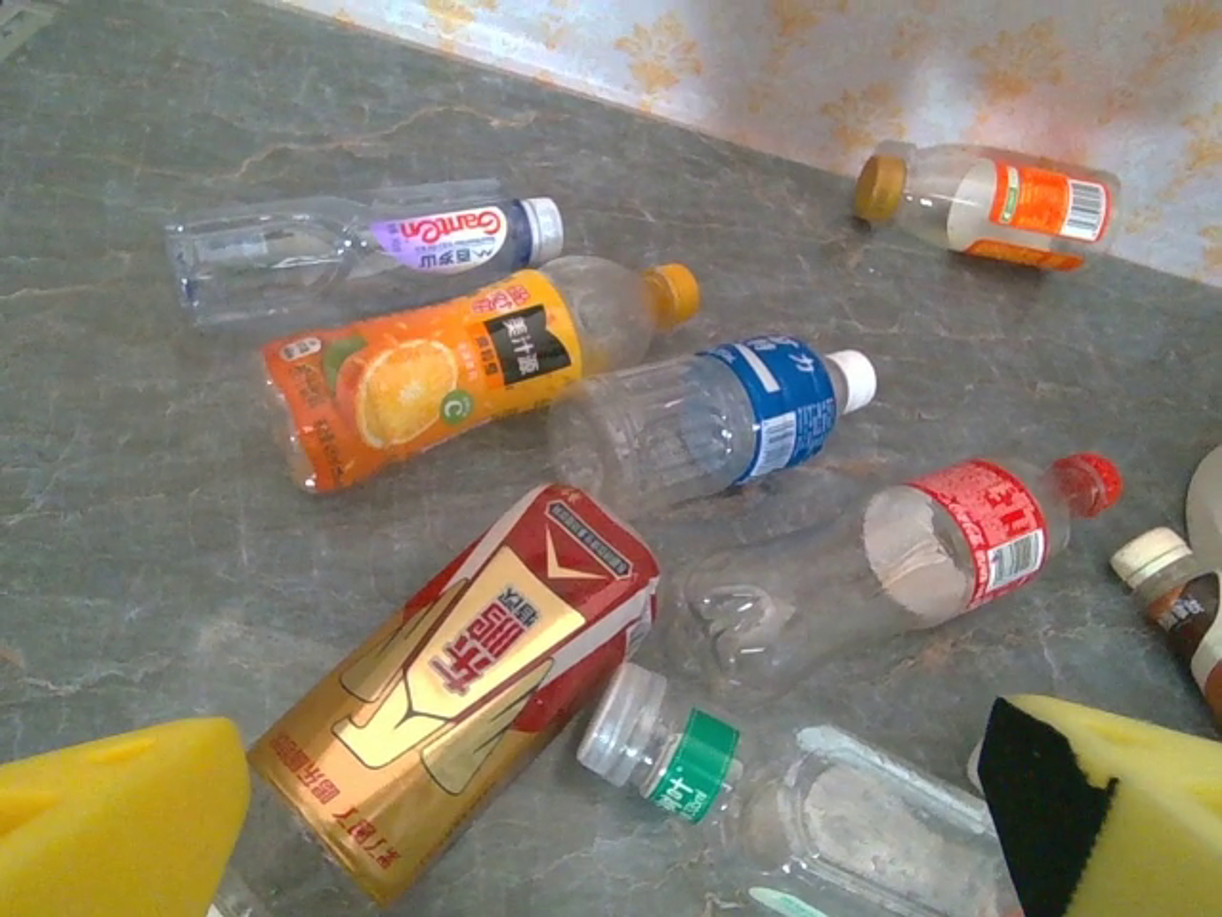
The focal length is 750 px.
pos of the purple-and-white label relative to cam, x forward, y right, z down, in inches (13.7, -2.9, -4.0)
